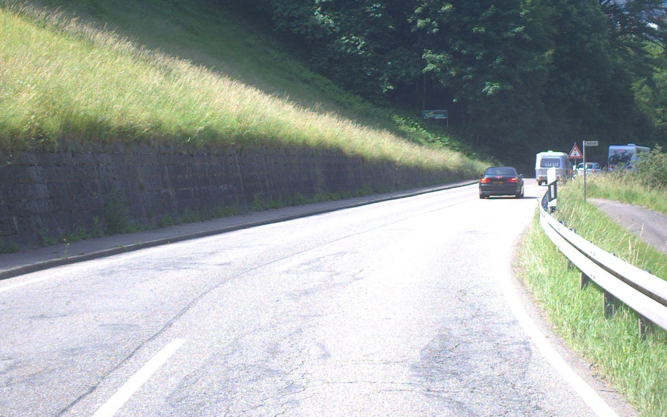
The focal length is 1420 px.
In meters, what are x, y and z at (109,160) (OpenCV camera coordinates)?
(-4.72, -1.00, 29.96)

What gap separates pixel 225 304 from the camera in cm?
1537

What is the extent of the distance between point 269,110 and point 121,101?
1437cm

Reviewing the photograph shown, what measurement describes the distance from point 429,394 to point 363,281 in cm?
841

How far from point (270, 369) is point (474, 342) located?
2.39m

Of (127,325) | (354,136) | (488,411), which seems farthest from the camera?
(354,136)

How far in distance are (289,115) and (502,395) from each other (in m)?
39.8

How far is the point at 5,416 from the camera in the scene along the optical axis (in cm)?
877

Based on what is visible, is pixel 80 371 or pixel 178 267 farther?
pixel 178 267

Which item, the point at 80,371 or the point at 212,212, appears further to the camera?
the point at 212,212

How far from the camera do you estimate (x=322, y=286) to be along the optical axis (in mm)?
17552

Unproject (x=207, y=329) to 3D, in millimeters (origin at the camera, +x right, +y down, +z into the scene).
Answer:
(-1166, 1113, 13182)

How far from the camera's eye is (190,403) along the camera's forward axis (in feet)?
30.0

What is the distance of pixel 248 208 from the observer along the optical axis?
1588 inches

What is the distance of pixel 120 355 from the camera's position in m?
11.6

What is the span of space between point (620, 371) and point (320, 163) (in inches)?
1659

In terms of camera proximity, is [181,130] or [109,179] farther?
[181,130]

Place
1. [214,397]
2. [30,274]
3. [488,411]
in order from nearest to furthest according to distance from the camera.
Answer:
[488,411] < [214,397] < [30,274]

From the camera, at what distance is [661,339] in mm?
9796

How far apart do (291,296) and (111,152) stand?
47.8 feet

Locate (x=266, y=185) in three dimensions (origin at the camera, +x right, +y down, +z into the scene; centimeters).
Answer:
(-205, -69, 4341)

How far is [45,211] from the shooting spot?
25.9 metres

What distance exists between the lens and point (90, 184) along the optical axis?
2854cm
